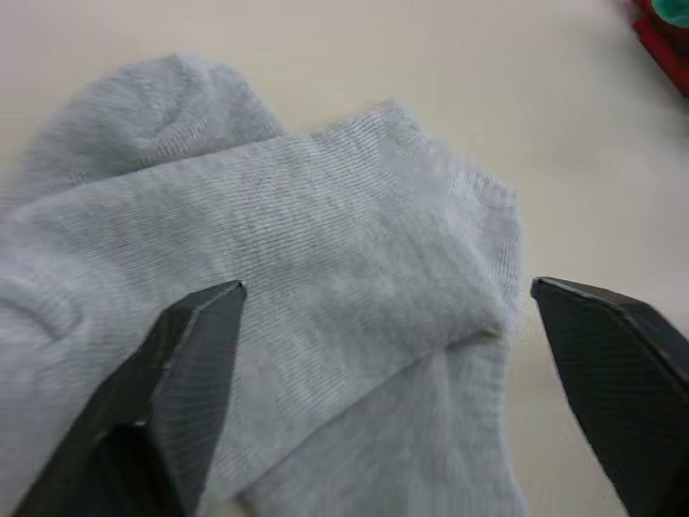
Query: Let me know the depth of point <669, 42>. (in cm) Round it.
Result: 25 cm
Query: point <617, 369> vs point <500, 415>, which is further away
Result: point <500, 415>
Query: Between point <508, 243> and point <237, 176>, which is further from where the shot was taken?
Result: point <508, 243>
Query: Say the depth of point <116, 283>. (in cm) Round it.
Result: 10 cm
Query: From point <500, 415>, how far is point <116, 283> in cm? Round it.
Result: 10 cm
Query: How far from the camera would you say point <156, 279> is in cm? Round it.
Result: 10 cm
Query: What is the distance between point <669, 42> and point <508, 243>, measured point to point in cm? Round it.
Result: 22 cm
